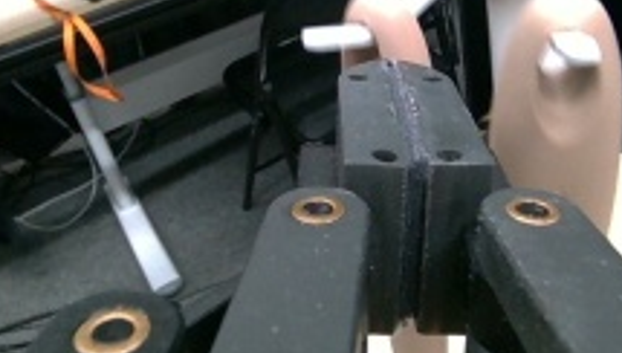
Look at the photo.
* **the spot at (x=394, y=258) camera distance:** 0.09 m
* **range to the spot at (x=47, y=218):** 1.87 m
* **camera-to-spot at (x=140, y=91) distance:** 1.68 m
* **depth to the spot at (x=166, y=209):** 1.80 m
